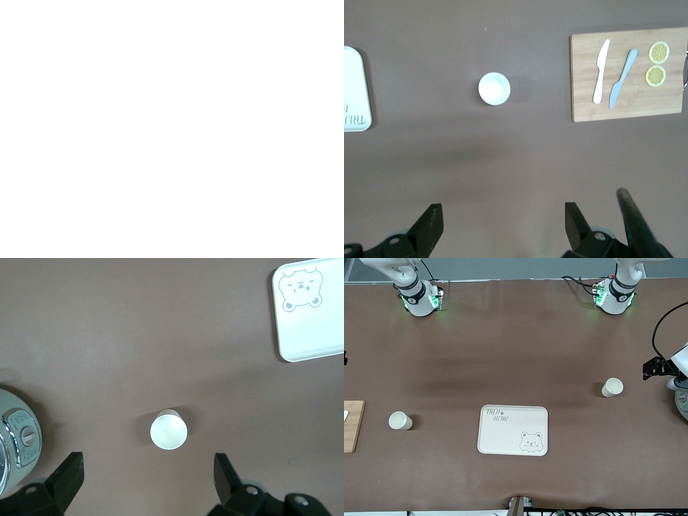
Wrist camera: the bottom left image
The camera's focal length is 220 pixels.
- How far should the hand move laterally to line up with the cup at (x=169, y=430), in cm? Return JSON. Count left as positive.
- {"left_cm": -2}
- Work out how far the gripper fingertips are from the pot at (x=6, y=435). (Unit: cm) Return JSON.
- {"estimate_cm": 38}
- What distance along the pointing axis separates the jaws from the cup at (x=169, y=430), in cm? Return JSON.
- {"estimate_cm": 30}
